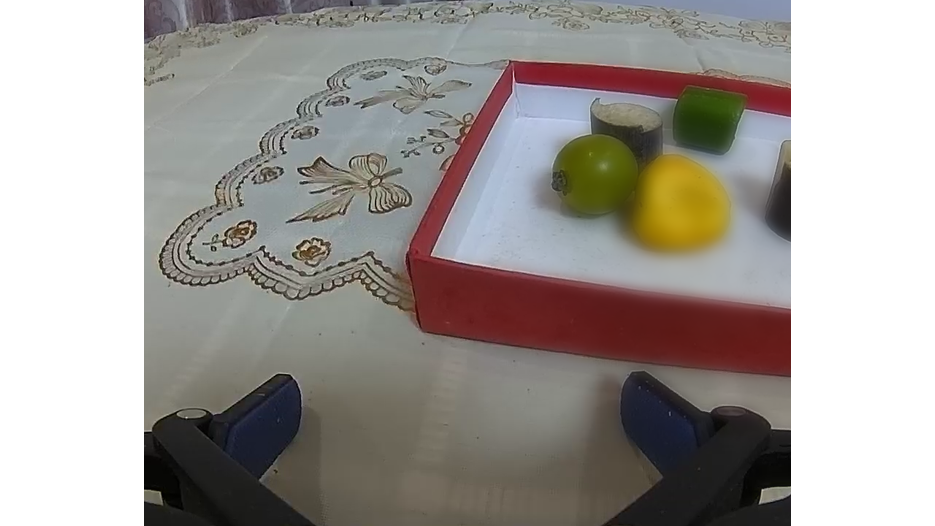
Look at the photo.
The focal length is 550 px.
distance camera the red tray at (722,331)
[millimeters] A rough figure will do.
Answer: 150
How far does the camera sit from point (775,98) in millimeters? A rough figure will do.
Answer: 277
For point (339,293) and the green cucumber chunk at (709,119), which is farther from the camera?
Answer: green cucumber chunk at (709,119)
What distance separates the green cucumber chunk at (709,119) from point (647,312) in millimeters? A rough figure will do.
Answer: 158
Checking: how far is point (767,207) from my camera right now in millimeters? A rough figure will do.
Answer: 223
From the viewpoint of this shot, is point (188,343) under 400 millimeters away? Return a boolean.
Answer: true
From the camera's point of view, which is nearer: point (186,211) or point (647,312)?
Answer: point (647,312)
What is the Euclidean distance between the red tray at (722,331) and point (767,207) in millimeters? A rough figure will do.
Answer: 106
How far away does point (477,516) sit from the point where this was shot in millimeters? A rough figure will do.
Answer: 133
